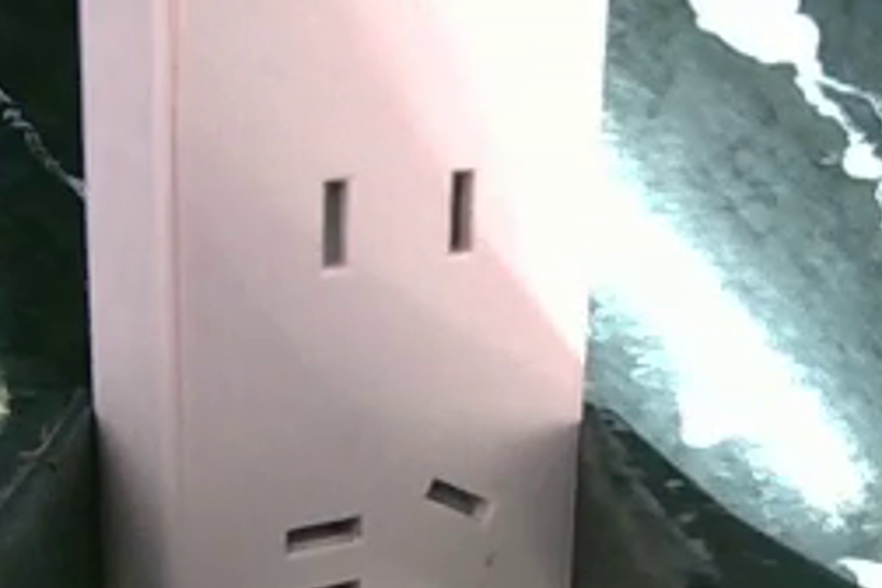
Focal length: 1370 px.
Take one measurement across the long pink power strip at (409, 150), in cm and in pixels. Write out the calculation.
True size ~ 4.6 cm
Opposite edges: (89, 150), (596, 150)
Size in the image = 596 - 89 = 507 px
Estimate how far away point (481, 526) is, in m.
0.133
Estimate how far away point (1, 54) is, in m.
0.147
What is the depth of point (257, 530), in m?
0.123
